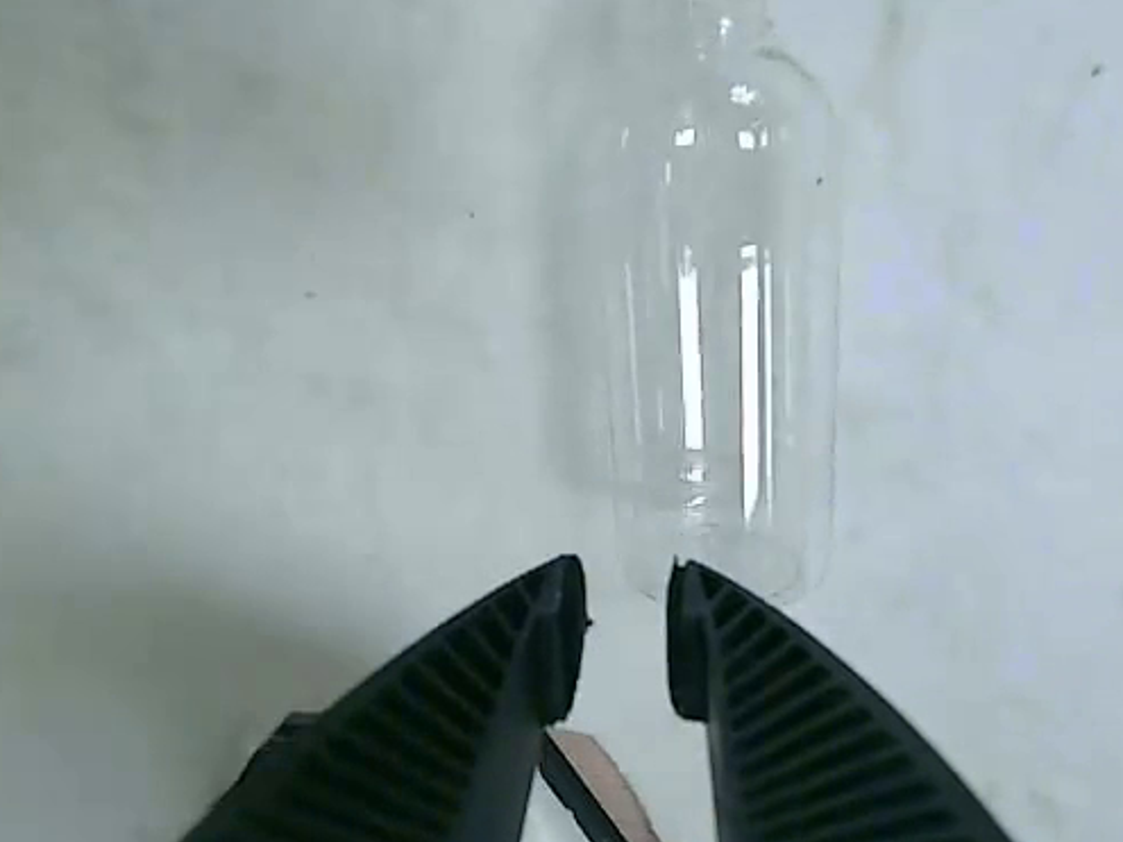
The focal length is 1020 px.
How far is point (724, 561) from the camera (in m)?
0.223
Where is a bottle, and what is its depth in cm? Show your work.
Pixel: (722, 230)
Opposite edges: (604, 271), (836, 276)
Size in pixels = sqrt((836 - 604)^2 + (276 - 271)^2) = 232 px
Real size: about 4.5 cm
Distance = focal length * real size / size in pixels = 1020 * 4.5 / 232 = 19.8 cm
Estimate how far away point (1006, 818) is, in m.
0.246
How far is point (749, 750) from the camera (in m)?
0.098
